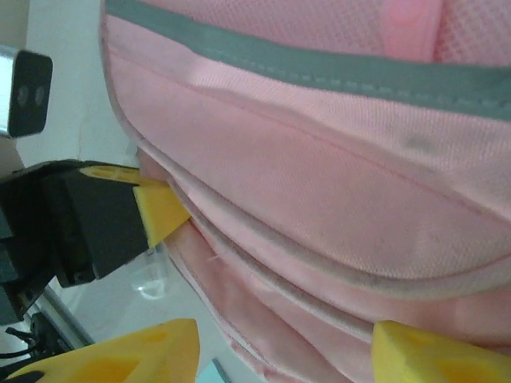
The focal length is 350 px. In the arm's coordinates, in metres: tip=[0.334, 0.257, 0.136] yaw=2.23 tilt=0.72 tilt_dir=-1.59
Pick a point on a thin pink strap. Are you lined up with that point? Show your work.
Thin pink strap: pixel (410, 21)
Spot straight below the gripper: (330, 310)
Error right in the image ≈ 0.030 m
Error up in the image ≈ 0.079 m
Image right, in the arm's axes = (cos(yaw), sin(yaw)) = (cos(2.23), sin(2.23)) = (-0.612, 0.790)
Image up, in the arm's axes = (-sin(yaw), cos(yaw)) = (-0.790, -0.612)
Move = error right × image right + error up × image up = 0.030 × (-0.612, 0.790) + 0.079 × (-0.790, -0.612) = (-0.081, -0.025) m
New position = tip + move = (0.334, 0.257) + (-0.081, -0.025) = (0.253, 0.232) m
Length of the move = √((-0.081)² + (-0.025)²) = 0.085 m
Lined up (within 0.02 m)? 0.085 ≥ 0.02, so no
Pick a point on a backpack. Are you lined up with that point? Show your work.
Backpack: pixel (362, 153)
Spot straight below the gripper: (330, 310)
Error right in the image ≈ 0.015 m
Error up in the image ≈ 0.050 m
Image right, in the arm's axes = (cos(yaw), sin(yaw)) = (cos(2.23), sin(2.23)) = (-0.612, 0.790)
Image up, in the arm's axes = (-sin(yaw), cos(yaw)) = (-0.790, -0.612)
Move = error right × image right + error up × image up = 0.015 × (-0.612, 0.790) + 0.050 × (-0.790, -0.612) = (-0.049, -0.019) m
New position = tip + move = (0.334, 0.257) + (-0.049, -0.019) = (0.285, 0.238) m
Length of the move = √((-0.049)² + (-0.019)²) = 0.053 m
Lined up (within 0.02 m)? 0.053 ≥ 0.02, so no
